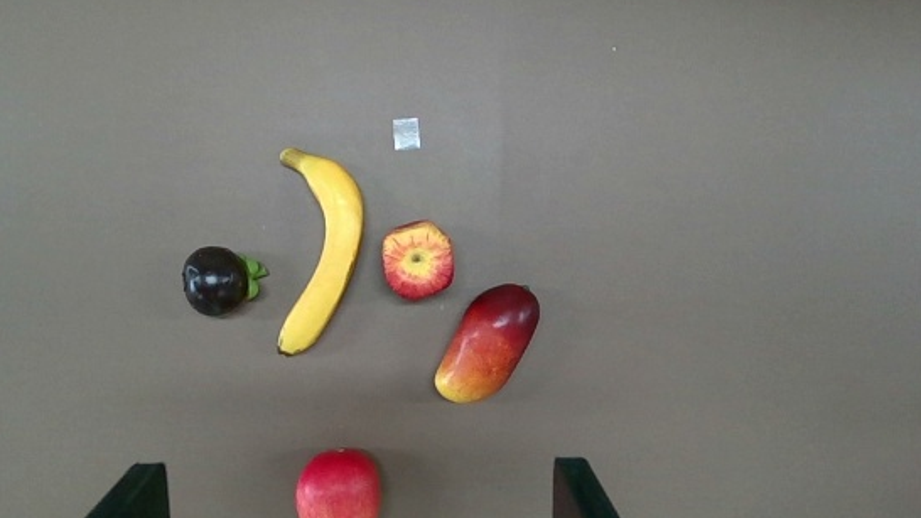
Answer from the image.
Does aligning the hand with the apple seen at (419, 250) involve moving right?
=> yes
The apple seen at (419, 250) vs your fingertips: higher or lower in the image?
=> higher
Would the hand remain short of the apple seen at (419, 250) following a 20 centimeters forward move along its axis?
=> yes
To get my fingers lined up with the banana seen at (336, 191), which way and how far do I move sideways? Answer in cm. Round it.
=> left 5 centimeters
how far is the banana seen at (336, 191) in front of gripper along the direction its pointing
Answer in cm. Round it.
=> 44 centimeters
